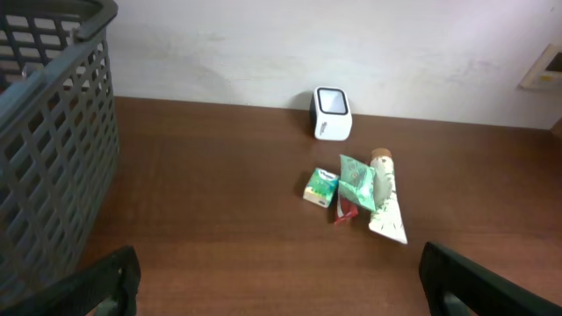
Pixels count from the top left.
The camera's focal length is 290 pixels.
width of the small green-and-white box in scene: 0.05 m
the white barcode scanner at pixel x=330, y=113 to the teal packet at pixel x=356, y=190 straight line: 0.25 m
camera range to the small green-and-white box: 0.54 m
